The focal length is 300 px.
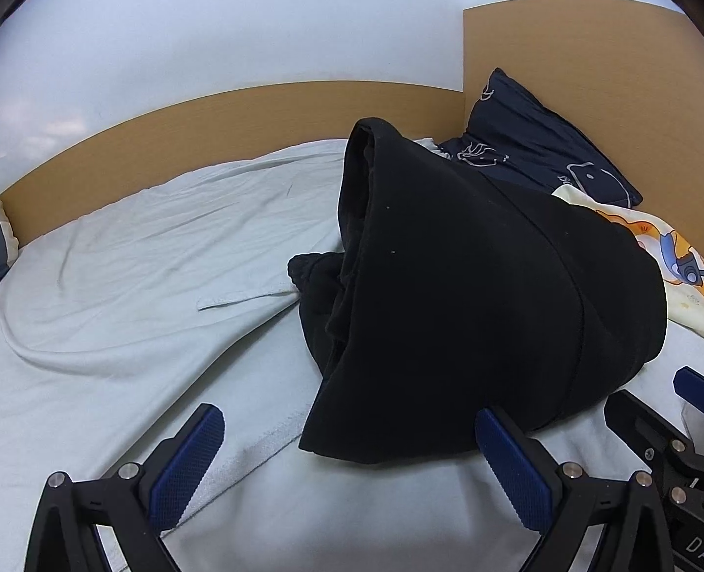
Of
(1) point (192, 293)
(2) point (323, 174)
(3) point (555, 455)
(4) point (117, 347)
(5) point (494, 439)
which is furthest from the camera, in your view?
(2) point (323, 174)

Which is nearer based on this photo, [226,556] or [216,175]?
[226,556]

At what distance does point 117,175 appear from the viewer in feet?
1.957

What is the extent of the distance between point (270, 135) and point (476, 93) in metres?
0.636

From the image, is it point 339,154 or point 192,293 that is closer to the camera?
point 192,293

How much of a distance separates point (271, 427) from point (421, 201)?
144mm

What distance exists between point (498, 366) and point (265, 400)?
0.137 metres

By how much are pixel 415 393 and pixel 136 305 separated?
29.1 centimetres

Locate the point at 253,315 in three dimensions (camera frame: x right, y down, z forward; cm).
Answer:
(-7.5, 2.2, 22.0)

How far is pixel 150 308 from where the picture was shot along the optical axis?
0.250 meters

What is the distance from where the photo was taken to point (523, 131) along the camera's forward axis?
55.5 cm

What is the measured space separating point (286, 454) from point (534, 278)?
0.153 m

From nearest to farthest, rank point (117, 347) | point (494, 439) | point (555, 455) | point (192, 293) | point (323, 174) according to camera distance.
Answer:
point (494, 439)
point (555, 455)
point (117, 347)
point (192, 293)
point (323, 174)

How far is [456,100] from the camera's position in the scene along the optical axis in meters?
0.785

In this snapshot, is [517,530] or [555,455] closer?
[517,530]

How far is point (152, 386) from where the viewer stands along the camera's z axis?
0.550 ft

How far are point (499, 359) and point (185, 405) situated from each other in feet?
0.608

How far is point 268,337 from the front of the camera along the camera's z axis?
0.218 metres

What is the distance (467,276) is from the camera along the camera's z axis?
0.348 ft

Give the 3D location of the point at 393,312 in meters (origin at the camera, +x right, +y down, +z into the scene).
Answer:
(0.015, 0.010, 0.108)

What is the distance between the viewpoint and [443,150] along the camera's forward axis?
773 millimetres

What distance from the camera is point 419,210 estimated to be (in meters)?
0.108

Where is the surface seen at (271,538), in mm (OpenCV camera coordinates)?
(-39, 121, 103)
